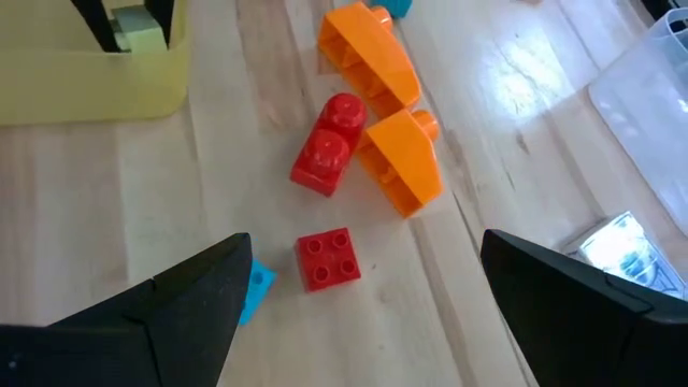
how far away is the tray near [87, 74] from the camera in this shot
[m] 0.181 m
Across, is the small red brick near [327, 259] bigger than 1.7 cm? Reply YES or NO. YES
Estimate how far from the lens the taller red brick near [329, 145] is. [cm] 21.4 cm
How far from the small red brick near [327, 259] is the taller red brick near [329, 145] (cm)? 6.8 cm
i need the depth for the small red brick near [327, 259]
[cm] 20.5 cm
